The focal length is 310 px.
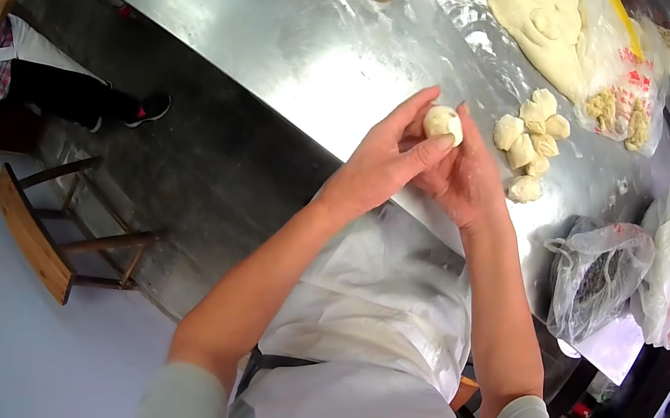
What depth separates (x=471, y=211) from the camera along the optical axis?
306 mm

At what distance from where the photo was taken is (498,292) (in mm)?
296

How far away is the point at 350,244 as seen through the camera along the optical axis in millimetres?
486

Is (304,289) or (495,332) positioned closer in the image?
(495,332)

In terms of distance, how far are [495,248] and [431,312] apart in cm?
22.3

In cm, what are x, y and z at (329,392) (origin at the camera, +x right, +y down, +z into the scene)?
(-1.0, 17.8, 25.9)

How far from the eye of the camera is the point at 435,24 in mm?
383

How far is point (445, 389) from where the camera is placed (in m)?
0.437

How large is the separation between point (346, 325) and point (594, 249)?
0.403 m

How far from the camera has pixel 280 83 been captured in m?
0.371

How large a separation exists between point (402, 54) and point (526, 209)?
11.80 inches

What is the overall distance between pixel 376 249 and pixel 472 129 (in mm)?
276

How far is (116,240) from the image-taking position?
1133mm

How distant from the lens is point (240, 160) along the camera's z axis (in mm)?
1191

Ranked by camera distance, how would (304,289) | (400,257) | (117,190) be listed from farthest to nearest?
(117,190), (400,257), (304,289)

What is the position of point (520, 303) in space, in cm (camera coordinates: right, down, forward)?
(20.8, 10.9, 29.1)

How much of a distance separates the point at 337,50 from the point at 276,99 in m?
0.107

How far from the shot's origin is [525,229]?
41.1cm

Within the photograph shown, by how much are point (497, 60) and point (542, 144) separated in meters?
0.152

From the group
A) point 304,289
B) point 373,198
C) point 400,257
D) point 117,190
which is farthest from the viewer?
point 117,190

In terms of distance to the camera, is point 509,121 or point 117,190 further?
point 117,190

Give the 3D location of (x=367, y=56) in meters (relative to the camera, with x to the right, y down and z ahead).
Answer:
(0.040, -0.209, 0.381)

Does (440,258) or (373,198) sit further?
(440,258)
